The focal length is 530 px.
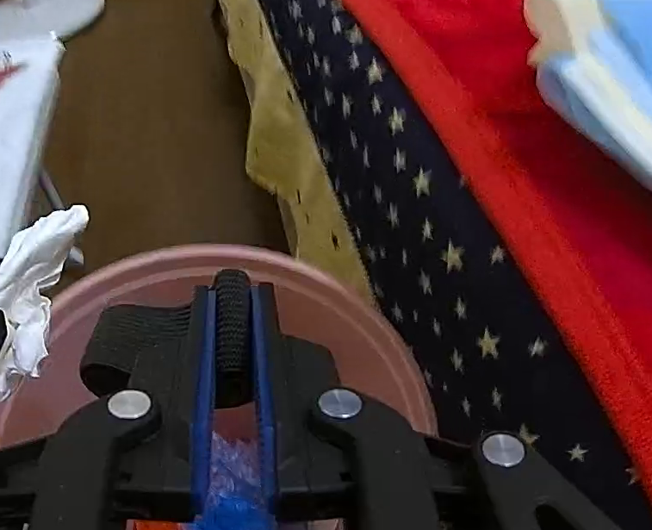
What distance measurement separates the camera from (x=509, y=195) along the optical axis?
201 millimetres

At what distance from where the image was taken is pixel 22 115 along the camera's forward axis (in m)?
0.395

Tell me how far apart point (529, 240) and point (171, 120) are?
0.908m

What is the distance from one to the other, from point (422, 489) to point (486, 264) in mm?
147

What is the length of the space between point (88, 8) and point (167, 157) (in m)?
0.609

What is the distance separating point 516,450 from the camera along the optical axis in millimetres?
73

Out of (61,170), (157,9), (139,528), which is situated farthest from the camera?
(157,9)

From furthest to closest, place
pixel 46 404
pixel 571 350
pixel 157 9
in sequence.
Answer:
pixel 157 9 → pixel 46 404 → pixel 571 350

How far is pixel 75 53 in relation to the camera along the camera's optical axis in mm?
1090

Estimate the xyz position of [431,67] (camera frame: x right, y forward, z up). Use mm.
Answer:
(56, 252, 97)

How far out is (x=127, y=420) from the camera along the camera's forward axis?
7.2 centimetres

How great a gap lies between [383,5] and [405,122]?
97 mm

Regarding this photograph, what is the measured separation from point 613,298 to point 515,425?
0.184 ft

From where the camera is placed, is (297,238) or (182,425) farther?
(297,238)

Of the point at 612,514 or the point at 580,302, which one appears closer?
the point at 612,514

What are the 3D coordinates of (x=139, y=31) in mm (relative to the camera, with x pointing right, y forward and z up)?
(-460, 1172, 581)

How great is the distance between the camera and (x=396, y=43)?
0.885 ft

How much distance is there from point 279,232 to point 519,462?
2.501ft

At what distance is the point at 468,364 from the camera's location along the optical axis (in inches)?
8.51

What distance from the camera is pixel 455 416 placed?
0.237 metres

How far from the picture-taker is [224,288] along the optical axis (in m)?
0.124

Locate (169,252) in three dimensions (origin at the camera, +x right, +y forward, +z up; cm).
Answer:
(-9.9, 32.5, 0.7)

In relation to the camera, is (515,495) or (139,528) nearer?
(515,495)
